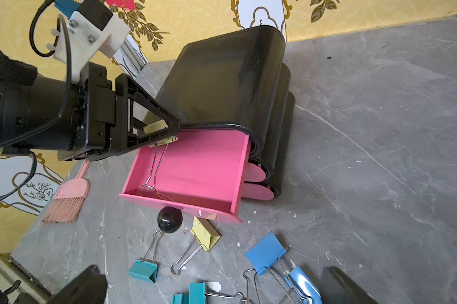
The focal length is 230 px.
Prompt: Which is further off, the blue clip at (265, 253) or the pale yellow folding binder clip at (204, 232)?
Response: pale yellow folding binder clip

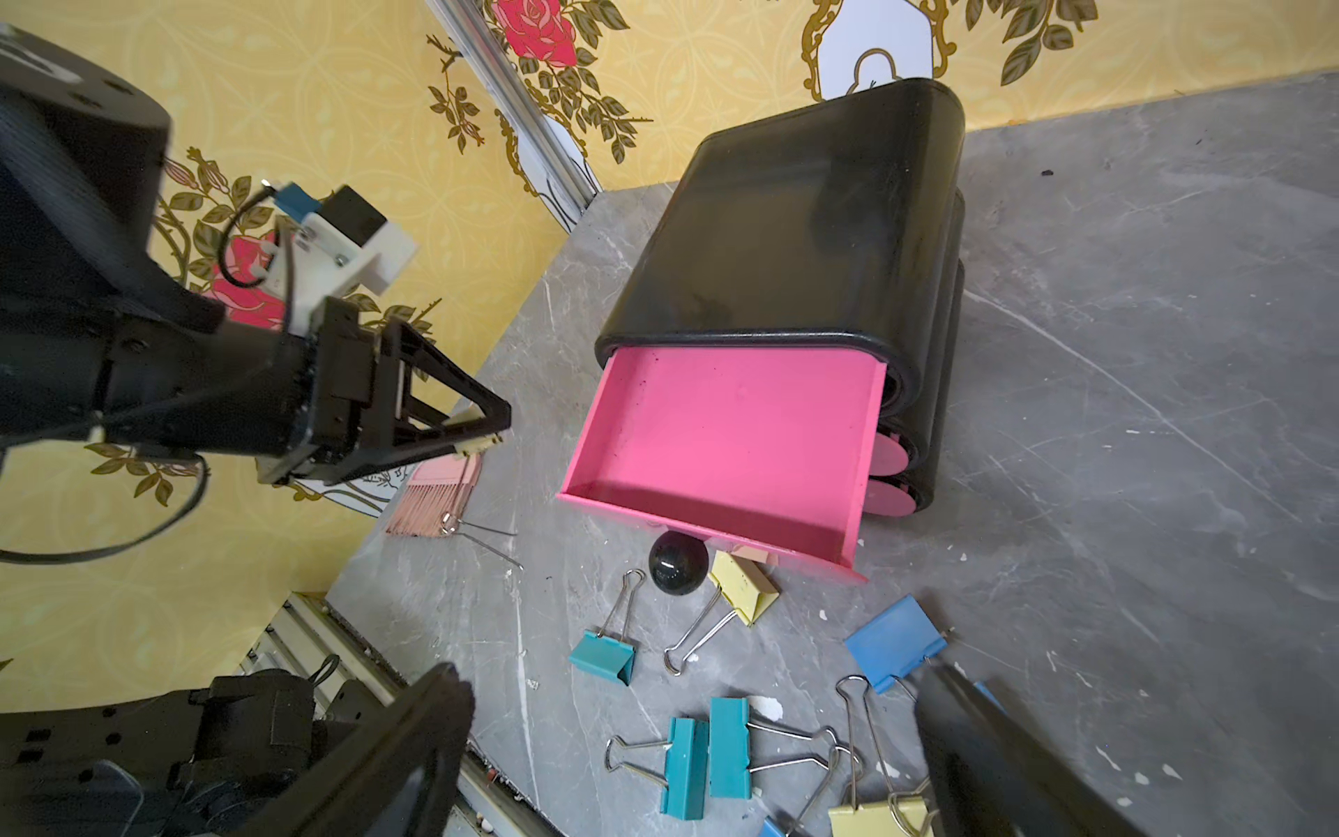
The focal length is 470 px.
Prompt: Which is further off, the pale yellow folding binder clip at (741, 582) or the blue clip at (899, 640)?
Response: pale yellow folding binder clip

